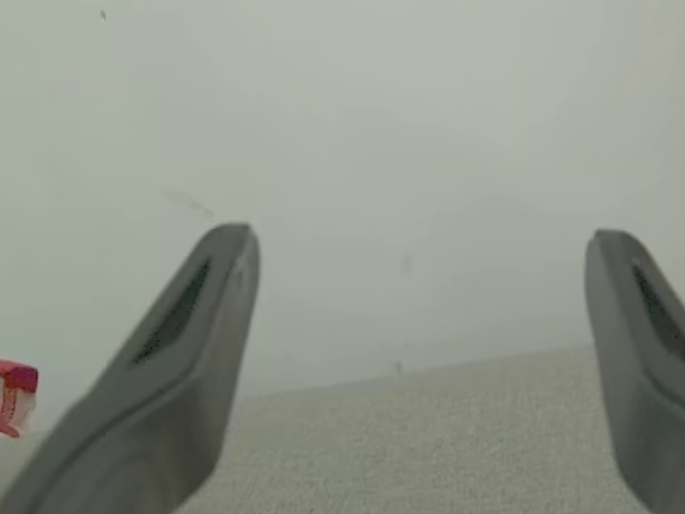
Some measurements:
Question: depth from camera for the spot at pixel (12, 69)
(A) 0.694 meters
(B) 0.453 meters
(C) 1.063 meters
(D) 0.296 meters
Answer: (A) 0.694 meters

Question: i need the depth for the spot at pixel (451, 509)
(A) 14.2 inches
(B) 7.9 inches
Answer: (A) 14.2 inches

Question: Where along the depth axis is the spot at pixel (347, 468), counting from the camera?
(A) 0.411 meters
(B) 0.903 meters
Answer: (A) 0.411 meters

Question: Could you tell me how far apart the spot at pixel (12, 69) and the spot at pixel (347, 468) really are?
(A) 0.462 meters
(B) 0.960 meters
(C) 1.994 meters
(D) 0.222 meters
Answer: (A) 0.462 meters

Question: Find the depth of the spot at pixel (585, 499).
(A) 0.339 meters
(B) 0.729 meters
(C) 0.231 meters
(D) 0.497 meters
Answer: (A) 0.339 meters

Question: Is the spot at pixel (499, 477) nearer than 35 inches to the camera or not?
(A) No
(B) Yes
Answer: (B) Yes

